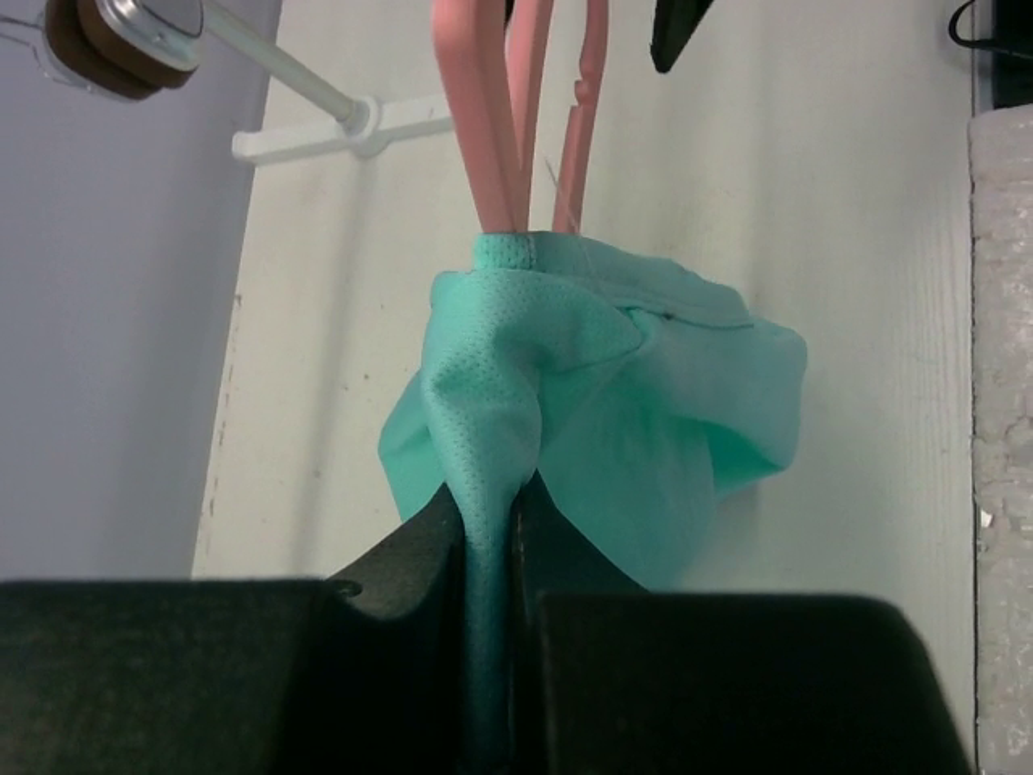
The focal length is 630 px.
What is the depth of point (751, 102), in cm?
49.1
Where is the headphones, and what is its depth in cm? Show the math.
Pixel: (131, 49)
Endpoints: (46, 50), (199, 50)
Span in the image = 199 - 46 = 153 px
Actual span ≈ 9.6 cm
Depth = focal length × actual span / span in the image = 630 × 9.6 / 153 = 39.5 cm
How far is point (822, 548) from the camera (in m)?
0.42
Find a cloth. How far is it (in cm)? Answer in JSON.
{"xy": [586, 362], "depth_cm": 14.2}
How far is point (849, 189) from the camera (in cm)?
44.9
